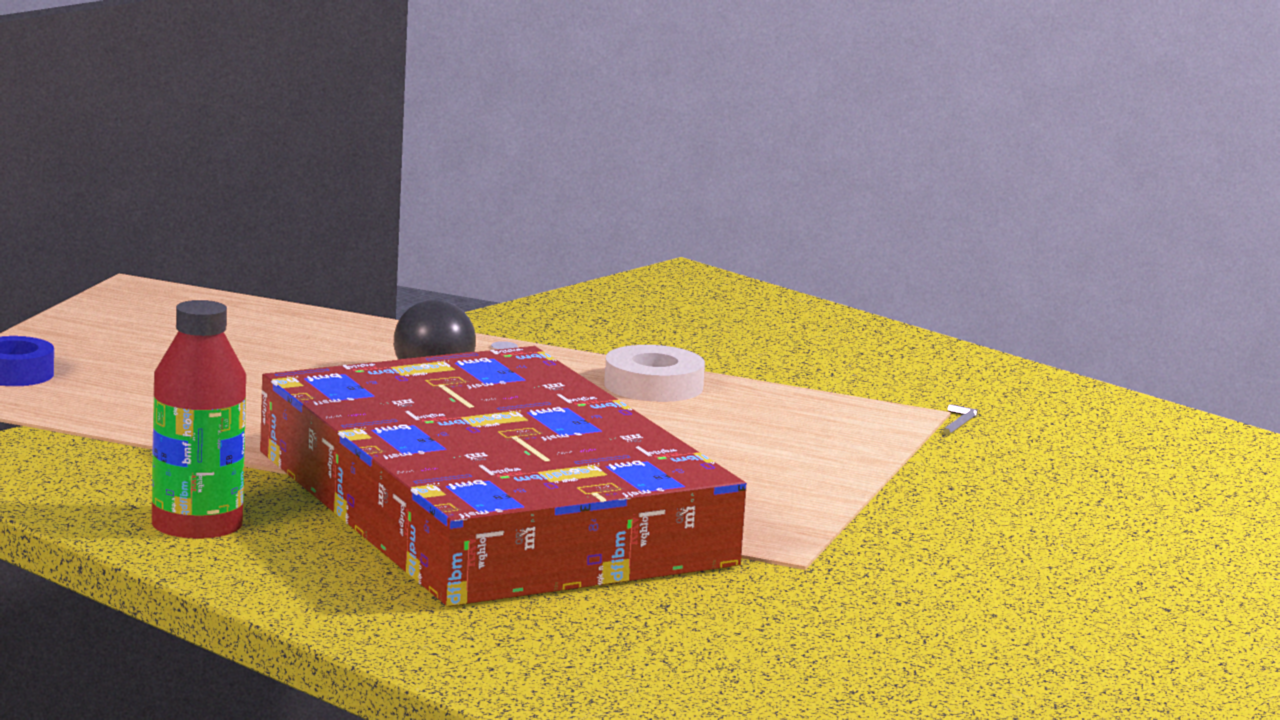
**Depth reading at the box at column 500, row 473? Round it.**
2.0 m

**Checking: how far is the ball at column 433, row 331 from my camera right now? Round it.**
2.3 m

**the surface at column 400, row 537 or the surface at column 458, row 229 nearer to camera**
the surface at column 400, row 537

